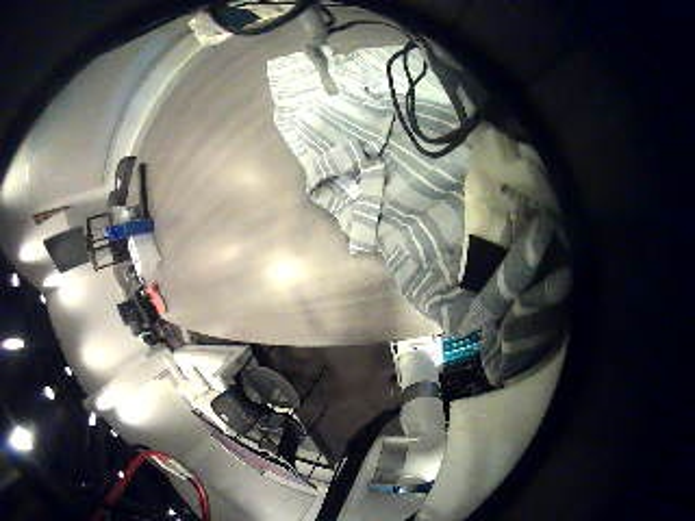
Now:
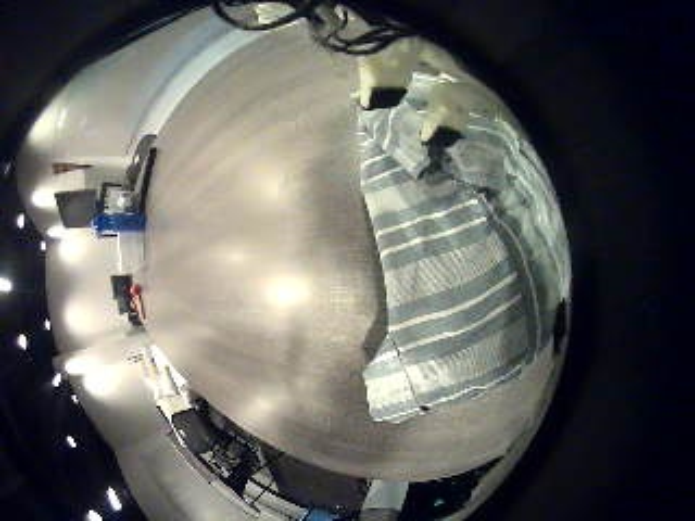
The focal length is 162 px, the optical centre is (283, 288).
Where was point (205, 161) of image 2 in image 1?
[205, 158]
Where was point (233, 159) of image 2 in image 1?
[227, 151]
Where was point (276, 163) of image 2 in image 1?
[256, 147]
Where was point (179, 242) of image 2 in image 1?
[196, 217]
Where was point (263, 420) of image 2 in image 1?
[289, 317]
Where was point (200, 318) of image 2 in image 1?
[226, 260]
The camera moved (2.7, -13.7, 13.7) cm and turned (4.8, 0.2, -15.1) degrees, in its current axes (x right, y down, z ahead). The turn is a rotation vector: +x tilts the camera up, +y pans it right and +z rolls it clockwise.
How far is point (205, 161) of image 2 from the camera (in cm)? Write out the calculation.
Match in image 1: (205, 158)
Lens distortion: too large to triangulate
Depth ≈ 23.5 cm
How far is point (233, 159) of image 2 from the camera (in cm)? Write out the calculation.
Match in image 1: (227, 151)
Lens distortion: too large to triangulate
Depth ≈ 19.5 cm
